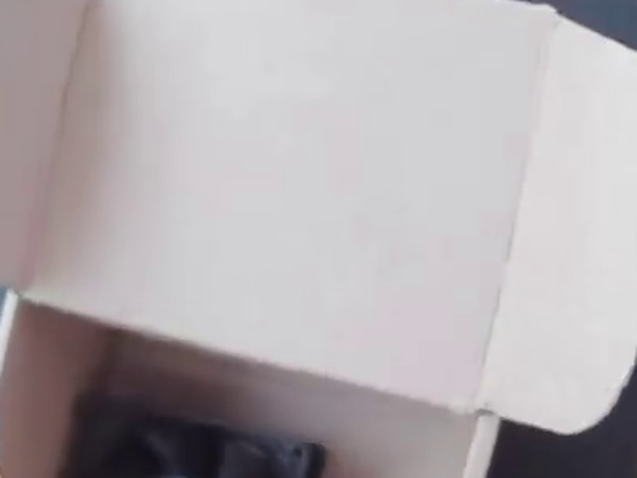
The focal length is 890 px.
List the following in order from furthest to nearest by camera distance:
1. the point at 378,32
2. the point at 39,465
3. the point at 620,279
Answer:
1. the point at 39,465
2. the point at 378,32
3. the point at 620,279

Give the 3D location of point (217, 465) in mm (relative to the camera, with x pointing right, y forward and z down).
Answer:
(-39, 337, 88)

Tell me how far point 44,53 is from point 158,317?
0.100 meters

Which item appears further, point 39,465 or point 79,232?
point 39,465

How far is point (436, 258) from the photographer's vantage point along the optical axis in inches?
10.10

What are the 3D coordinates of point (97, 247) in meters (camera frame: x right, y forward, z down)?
(-0.074, 0.289, 0.002)

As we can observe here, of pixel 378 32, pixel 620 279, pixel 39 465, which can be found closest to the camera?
pixel 620 279

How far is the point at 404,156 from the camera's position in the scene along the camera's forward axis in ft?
0.860

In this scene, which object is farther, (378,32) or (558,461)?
(558,461)

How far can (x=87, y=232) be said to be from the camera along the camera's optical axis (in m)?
0.291

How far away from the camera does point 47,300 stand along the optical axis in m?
0.294

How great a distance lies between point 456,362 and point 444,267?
28mm

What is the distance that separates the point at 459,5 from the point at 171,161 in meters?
0.105

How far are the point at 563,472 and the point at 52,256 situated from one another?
8.38 inches

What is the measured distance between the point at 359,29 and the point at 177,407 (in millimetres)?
184

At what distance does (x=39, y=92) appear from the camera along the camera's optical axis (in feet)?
0.944

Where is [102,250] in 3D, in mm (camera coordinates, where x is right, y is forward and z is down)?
(-72, 289, 3)

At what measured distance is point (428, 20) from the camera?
0.262m

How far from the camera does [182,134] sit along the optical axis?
0.931ft

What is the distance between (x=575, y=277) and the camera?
23.9 cm

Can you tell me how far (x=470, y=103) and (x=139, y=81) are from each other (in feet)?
0.364

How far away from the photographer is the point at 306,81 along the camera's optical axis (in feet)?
0.896

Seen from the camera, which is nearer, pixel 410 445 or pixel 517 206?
pixel 517 206
